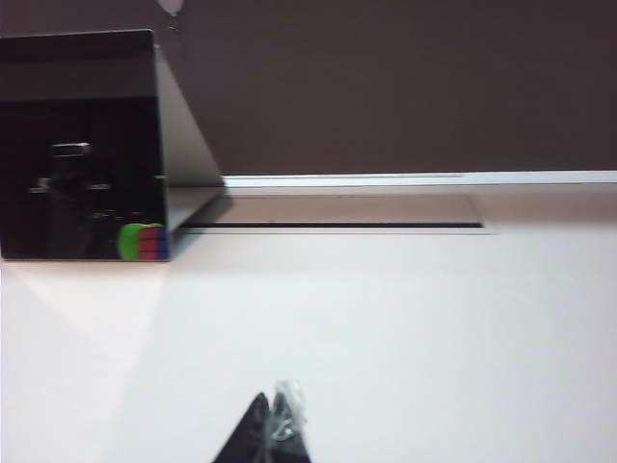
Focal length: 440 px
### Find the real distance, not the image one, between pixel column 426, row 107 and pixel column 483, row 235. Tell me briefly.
Estimated: 7.6 inches.

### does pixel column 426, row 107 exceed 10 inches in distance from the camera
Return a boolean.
True

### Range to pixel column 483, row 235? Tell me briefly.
Looks like 19.3 inches.

